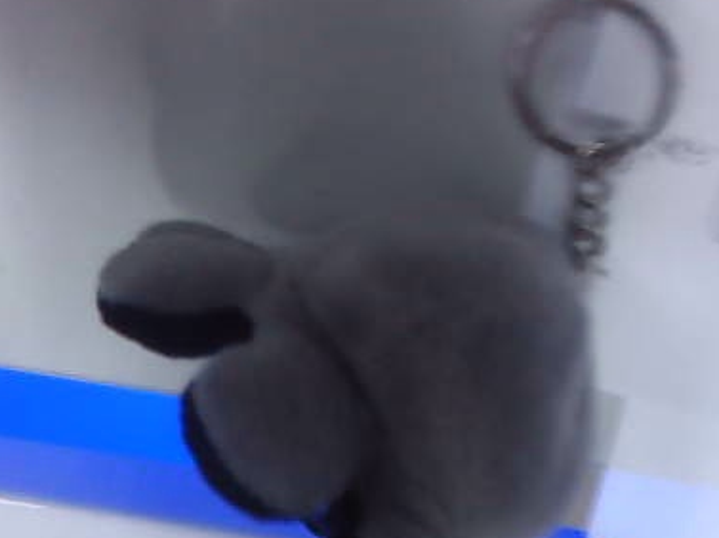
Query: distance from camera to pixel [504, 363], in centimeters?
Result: 11.7
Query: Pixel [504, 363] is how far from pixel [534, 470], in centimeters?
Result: 1.5
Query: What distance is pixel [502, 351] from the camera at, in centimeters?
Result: 11.7
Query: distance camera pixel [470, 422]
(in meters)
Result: 0.115
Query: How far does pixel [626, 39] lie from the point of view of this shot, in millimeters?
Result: 135
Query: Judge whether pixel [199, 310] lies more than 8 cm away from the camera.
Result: yes
